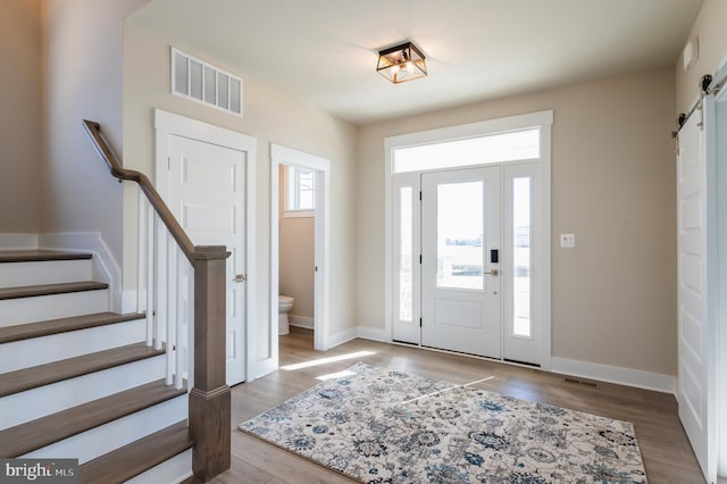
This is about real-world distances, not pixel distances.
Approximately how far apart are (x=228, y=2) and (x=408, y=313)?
3507mm

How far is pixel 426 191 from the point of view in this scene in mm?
4270

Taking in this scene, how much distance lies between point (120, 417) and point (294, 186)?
4152 millimetres

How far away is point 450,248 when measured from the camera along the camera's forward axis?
4137 mm

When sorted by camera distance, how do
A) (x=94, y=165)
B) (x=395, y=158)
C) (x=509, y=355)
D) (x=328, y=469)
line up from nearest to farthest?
(x=328, y=469)
(x=94, y=165)
(x=509, y=355)
(x=395, y=158)

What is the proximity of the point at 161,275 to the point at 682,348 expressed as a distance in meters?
3.59

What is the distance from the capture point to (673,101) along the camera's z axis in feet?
10.1

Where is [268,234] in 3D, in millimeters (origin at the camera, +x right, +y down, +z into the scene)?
(-926, -72, 3529)

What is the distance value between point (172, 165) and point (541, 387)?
141 inches

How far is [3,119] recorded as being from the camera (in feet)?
9.50

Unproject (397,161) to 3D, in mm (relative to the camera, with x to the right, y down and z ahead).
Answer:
(421, -1005, 4535)

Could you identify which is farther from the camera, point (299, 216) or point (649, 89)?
point (299, 216)

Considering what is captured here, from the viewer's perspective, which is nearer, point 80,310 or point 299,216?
point 80,310

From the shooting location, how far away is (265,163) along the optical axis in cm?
349

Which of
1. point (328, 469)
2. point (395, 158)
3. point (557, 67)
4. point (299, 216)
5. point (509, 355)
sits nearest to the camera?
point (328, 469)

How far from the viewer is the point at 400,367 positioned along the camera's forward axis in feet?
12.1

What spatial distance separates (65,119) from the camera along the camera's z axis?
9.29 feet

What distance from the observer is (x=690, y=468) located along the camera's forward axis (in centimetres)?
208

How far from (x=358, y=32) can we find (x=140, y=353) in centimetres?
255

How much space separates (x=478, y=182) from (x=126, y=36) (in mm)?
3309

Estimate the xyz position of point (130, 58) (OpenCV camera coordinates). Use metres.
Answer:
(-1.59, -1.25, 2.46)

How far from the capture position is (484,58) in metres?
2.97

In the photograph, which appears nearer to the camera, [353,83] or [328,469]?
[328,469]
